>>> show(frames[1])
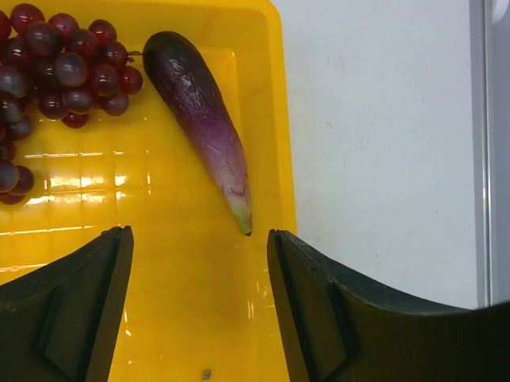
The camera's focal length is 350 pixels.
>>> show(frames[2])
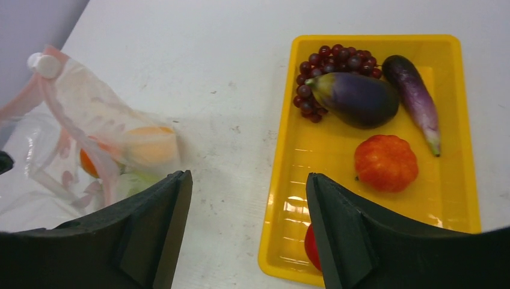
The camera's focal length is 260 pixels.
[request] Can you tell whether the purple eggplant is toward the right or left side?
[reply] right
